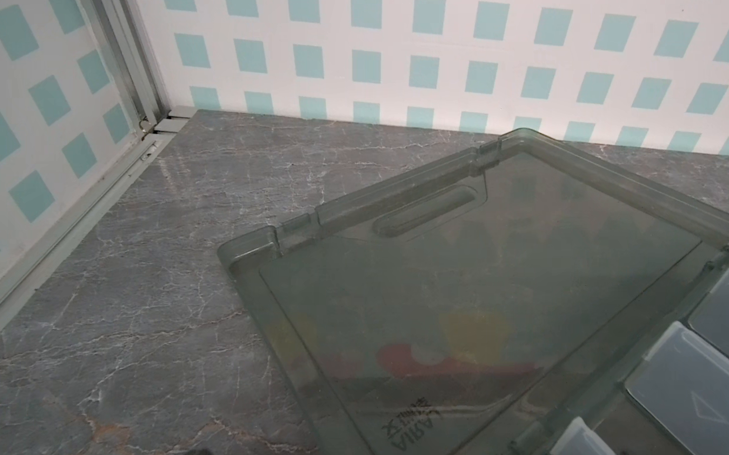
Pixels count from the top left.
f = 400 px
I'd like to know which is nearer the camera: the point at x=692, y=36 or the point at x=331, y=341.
The point at x=331, y=341.
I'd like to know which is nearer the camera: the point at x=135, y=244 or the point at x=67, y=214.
The point at x=135, y=244.
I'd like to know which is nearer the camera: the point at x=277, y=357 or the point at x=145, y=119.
The point at x=277, y=357.
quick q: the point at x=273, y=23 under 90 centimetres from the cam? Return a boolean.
True
